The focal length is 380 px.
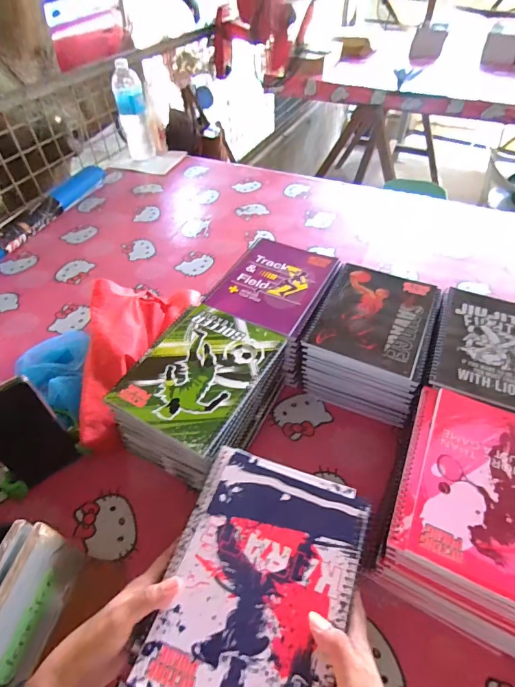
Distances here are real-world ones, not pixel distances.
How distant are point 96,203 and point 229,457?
2.841 feet

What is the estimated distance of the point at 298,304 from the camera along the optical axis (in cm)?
57.9

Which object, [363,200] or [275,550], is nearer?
[275,550]

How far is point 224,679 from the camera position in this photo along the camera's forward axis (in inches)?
11.70

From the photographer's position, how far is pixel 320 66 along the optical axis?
1858mm

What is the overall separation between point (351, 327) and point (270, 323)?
0.11m

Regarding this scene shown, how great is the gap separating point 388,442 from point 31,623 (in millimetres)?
451

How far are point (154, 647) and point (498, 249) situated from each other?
3.112ft

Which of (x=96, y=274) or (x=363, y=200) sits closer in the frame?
(x=96, y=274)

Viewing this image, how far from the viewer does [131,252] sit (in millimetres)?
871

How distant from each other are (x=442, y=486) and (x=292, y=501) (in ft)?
0.50

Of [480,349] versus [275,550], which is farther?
[480,349]

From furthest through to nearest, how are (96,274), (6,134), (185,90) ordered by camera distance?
(185,90) > (6,134) > (96,274)

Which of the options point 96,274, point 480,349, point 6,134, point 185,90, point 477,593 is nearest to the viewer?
point 477,593

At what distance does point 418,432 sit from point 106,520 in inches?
15.59

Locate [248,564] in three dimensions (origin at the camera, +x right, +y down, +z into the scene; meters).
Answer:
(-0.008, 0.199, 0.347)

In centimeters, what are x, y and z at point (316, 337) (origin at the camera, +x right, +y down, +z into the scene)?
(8.2, -0.8, 53.0)

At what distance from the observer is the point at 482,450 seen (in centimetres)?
41.7

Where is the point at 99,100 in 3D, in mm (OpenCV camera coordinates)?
(-452, -695, 1100)

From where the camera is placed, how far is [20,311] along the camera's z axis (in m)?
0.75

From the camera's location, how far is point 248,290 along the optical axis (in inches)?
23.65

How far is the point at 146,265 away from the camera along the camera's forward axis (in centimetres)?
84.7

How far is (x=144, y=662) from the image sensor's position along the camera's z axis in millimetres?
303
